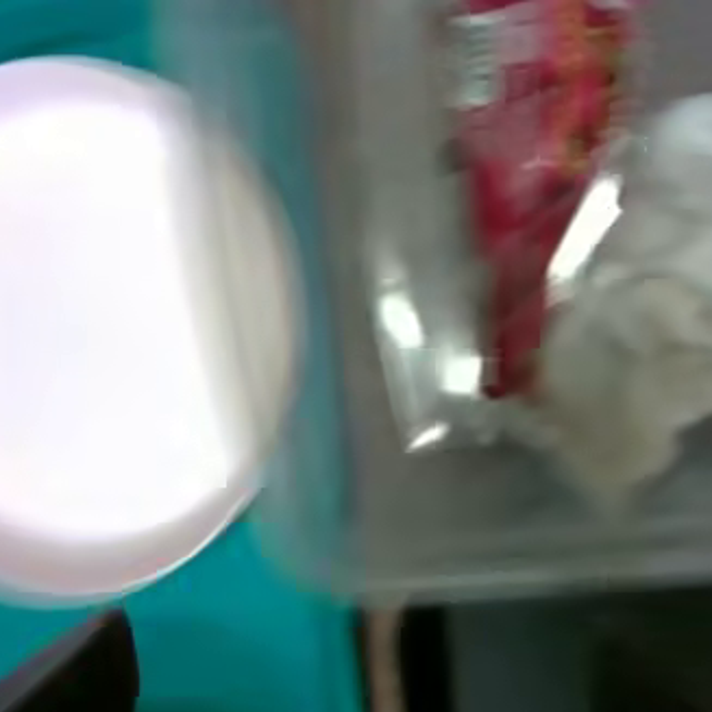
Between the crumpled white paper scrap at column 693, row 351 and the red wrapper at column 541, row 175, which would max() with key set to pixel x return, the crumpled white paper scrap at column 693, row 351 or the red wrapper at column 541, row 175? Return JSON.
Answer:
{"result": "the crumpled white paper scrap"}
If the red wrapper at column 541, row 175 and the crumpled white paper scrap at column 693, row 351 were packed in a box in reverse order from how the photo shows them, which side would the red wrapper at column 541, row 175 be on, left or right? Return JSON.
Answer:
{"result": "right"}
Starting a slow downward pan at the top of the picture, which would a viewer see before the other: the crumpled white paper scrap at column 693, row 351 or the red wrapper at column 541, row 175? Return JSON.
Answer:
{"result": "the red wrapper"}
